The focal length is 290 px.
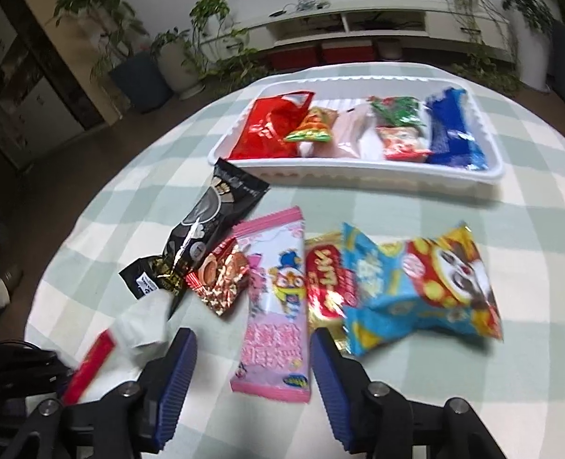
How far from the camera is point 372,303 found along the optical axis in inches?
5.00

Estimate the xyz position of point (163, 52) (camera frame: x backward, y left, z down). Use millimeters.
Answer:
(-1642, 800, -1304)

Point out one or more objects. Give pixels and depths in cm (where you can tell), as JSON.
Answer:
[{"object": "pink packet", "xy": [276, 307], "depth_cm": 15.3}, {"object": "tabletop", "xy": [484, 405]}]

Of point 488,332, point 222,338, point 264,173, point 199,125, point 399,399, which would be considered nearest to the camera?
point 399,399

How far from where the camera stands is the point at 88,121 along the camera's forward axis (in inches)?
94.10

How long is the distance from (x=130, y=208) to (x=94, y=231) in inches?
2.36

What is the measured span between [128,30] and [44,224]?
164.7 cm

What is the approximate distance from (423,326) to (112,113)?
3031 mm

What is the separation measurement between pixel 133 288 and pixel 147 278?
14 mm

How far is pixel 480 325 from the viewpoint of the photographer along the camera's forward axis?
112 mm

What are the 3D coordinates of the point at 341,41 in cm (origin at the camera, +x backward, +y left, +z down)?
(-151.1, -40.1, -119.7)

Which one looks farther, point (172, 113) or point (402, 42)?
point (172, 113)

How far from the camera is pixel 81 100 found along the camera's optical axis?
2.164 meters

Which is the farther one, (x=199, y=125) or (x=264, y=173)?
(x=199, y=125)

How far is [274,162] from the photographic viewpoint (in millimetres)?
229

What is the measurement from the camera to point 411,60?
144.6 cm

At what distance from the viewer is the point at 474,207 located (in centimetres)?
18.2

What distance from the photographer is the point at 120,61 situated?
71.68 inches
